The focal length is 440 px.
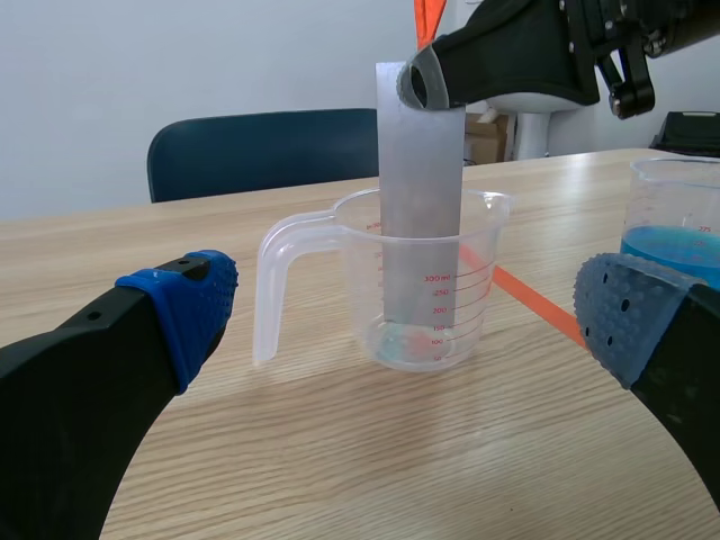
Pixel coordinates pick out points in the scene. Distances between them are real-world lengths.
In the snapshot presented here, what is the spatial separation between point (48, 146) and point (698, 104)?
2744 millimetres

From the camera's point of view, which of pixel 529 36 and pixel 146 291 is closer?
pixel 146 291

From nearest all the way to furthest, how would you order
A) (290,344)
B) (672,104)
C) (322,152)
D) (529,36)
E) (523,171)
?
(529,36)
(290,344)
(523,171)
(322,152)
(672,104)

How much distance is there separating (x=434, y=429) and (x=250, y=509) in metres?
0.09

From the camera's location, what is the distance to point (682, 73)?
2.14 m

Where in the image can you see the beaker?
(426, 287)

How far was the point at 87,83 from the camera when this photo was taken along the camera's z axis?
3.432 feet

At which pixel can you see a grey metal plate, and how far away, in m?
[419, 169], 0.214 m

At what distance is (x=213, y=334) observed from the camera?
4.15 inches

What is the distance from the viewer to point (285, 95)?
140.1 centimetres

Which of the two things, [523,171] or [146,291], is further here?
[523,171]

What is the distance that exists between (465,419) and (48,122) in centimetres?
121.2

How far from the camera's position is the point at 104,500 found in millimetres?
72

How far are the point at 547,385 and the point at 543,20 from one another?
176 millimetres

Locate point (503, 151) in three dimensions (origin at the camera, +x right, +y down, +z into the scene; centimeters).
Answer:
(79.6, -72.3, 251.6)

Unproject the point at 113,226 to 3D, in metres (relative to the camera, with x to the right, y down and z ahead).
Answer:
(-0.274, -0.056, 0.481)

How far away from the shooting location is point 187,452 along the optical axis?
7.99 inches

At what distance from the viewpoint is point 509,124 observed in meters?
2.46

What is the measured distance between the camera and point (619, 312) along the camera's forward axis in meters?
0.10
